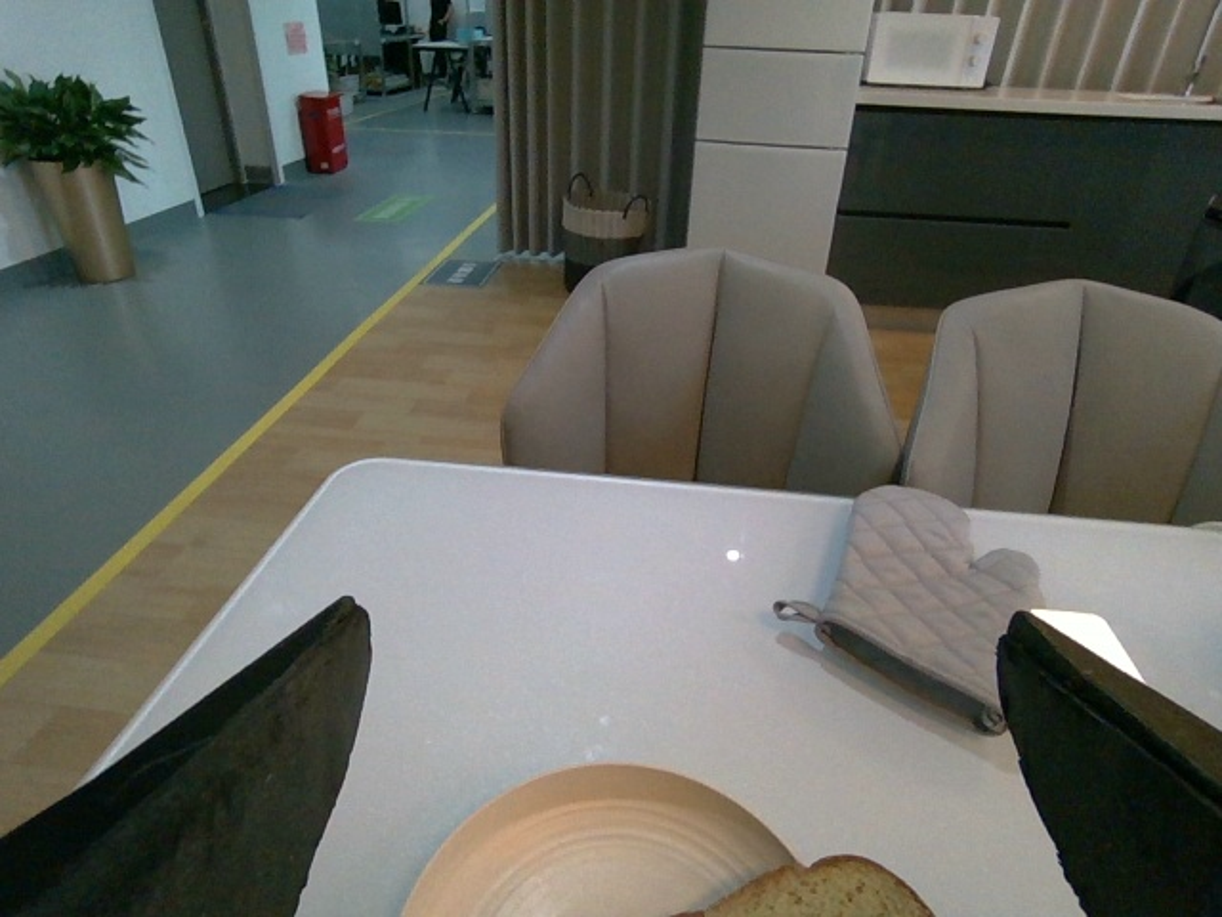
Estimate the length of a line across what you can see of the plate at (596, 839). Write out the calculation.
Actual size ≈ 18.6 cm
Edges: (445, 840), (779, 840)
Size in pixels = 779 - 445 = 334 px
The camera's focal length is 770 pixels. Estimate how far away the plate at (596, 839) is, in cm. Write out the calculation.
Depth = focal length × actual size / size in pixels = 770 × 18.6 / 334 = 42.9 cm
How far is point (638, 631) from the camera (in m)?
0.613
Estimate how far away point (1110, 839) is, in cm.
8.0
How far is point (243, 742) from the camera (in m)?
0.072
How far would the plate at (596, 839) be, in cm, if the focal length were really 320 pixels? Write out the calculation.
Depth = focal length × actual size / size in pixels = 320 × 18.6 / 334 = 17.8 cm
